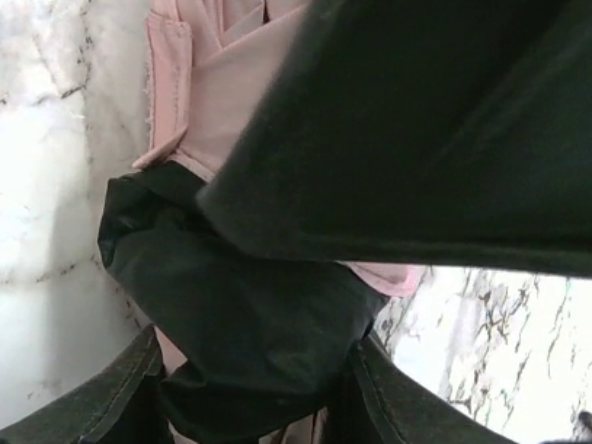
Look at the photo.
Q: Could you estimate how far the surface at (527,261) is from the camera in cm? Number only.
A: 6.6
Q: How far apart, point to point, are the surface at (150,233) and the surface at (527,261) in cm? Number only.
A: 6.8
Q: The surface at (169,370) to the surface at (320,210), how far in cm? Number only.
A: 4.8
